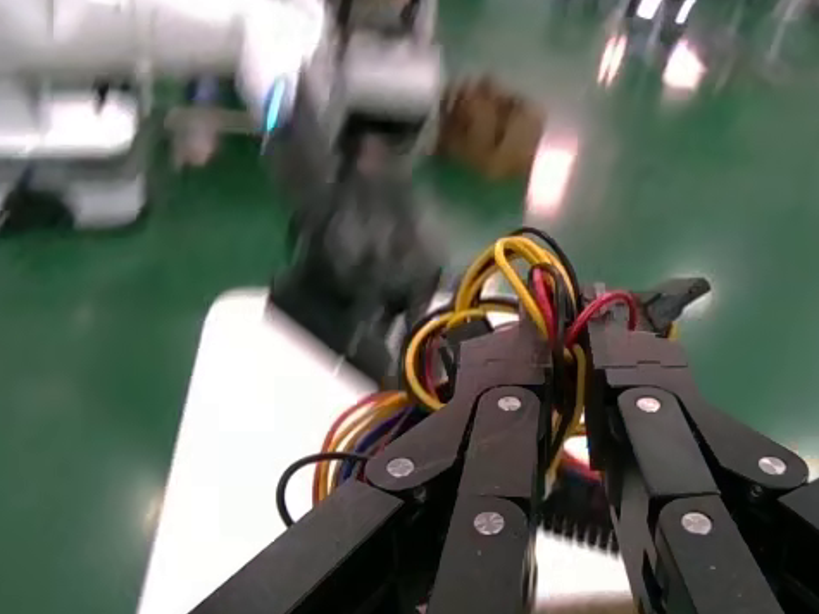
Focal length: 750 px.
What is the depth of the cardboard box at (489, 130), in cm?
320.1
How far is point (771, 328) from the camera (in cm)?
265.4
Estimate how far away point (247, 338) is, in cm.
105.5
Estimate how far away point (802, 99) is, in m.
4.838
